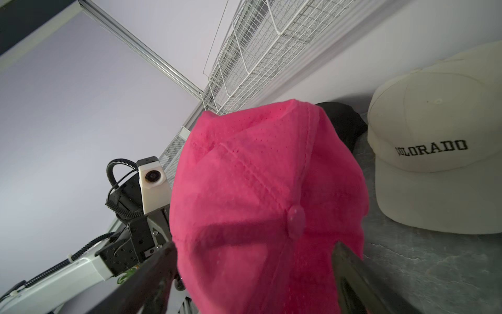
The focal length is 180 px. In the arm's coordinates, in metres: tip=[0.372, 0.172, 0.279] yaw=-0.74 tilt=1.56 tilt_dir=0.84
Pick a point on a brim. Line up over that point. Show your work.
Brim: pixel (452, 201)
Spot straight below the gripper: (253, 253)
Gap right in the image ≈ 0.111 m
Gap up in the image ≈ 0.116 m
Image right, in the arm's axes = (cos(yaw), sin(yaw)) = (cos(-0.74), sin(-0.74)) = (0.738, -0.674)
Image up, in the arm's axes = (-sin(yaw), cos(yaw)) = (0.674, 0.738)
Move = gap right × image right + gap up × image up = 0.111 × (0.738, -0.674) + 0.116 × (0.674, 0.738) = (0.160, 0.011) m
Goal = tip + move = (0.372, 0.172) + (0.160, 0.011) = (0.532, 0.183) m
Distance to move = √(0.160² + 0.011²) = 0.160 m
Already lined up (within 0.02 m)? 0.160 ≥ 0.02, so no
